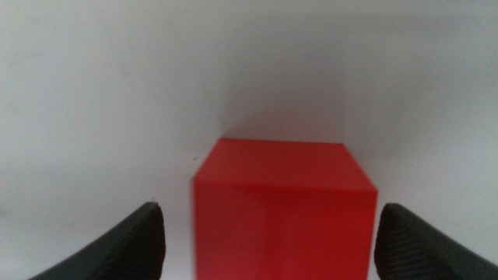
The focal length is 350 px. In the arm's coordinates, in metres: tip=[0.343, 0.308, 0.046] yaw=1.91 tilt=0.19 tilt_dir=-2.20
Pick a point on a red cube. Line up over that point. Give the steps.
Red cube: pixel (284, 206)
Going straight down, the gripper lands at: (268, 233)
Error right in the picture ≈ 0.005 m
Error up in the picture ≈ 0.014 m
Picture right, in the arm's axes = (cos(yaw), sin(yaw)) = (cos(1.91), sin(1.91)) = (-0.333, 0.943)
Picture up, in the arm's axes = (-sin(yaw), cos(yaw)) = (-0.943, -0.333)
Move = error right × picture right + error up × picture up = 0.005 × (-0.333, 0.943) + 0.014 × (-0.943, -0.333) = (-0.015, 0.000) m
New position = tip + move = (0.343, 0.308) + (-0.015, 0.000) = (0.328, 0.308) m
Distance to move = √((-0.015)² + 0.000²) = 0.015 m
Lined up to begin with (within 0.02 m)? 0.015 < 0.02, so yes
